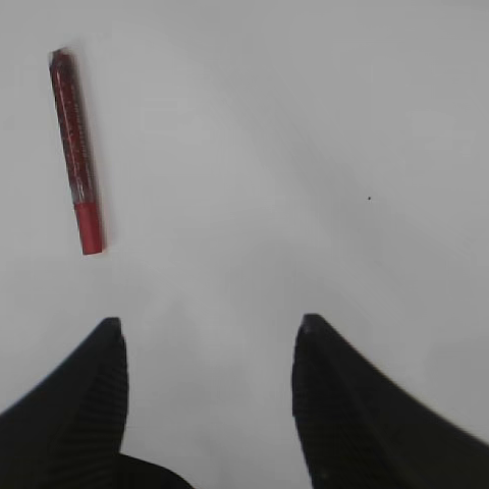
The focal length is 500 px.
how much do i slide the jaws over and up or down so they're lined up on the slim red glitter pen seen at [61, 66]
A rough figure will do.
3 in left and 1 in up.

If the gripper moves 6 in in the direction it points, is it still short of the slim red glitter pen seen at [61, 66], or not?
Yes.

